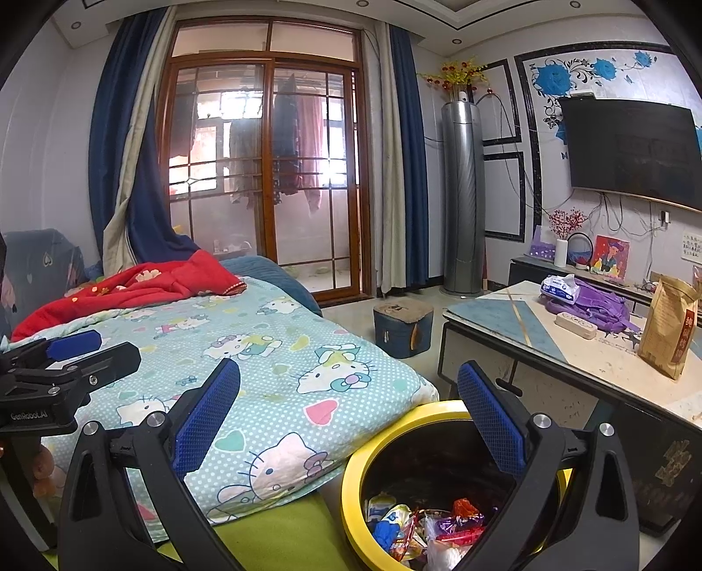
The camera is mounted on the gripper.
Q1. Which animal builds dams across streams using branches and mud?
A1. A beaver

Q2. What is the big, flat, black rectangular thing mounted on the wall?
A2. A television

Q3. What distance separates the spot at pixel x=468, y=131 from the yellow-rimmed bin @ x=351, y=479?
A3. 8.3 feet

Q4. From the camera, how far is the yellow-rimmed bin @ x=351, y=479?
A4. 0.7 feet

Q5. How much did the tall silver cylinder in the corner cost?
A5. I can't tell its price from the photo.

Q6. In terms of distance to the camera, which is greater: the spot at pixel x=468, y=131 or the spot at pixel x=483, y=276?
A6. The spot at pixel x=483, y=276

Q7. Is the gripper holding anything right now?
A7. No, its jaws are open with nothing between them.

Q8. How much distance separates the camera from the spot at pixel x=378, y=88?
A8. 6.1 feet

